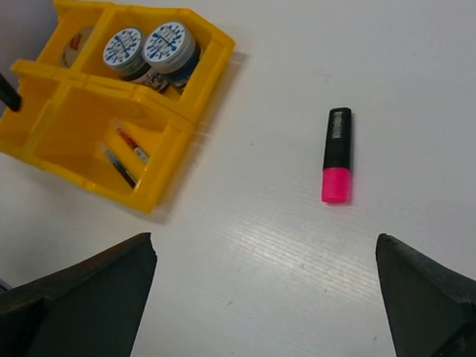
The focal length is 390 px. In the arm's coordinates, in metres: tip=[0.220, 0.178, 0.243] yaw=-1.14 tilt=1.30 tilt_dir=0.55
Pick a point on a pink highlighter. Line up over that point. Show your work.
Pink highlighter: at (336, 159)
Spot straight below the gripper: (371, 310)
Error right in the picture ≈ -0.018 m
Error up in the picture ≈ 0.143 m
Picture right, in the arm's axes = (cos(yaw), sin(yaw)) = (cos(-1.14), sin(-1.14)) = (0.418, -0.909)
Picture up, in the arm's axes = (-sin(yaw), cos(yaw)) = (0.909, 0.418)
Move = error right × picture right + error up × picture up = -0.018 × (0.418, -0.909) + 0.143 × (0.909, 0.418) = (0.122, 0.076) m
Target = tip + move = (0.220, 0.178) + (0.122, 0.076) = (0.342, 0.254) m
Distance to move = √(0.122² + 0.076²) = 0.144 m
Already lined up (within 0.02 m)? 0.144 ≥ 0.02, so no
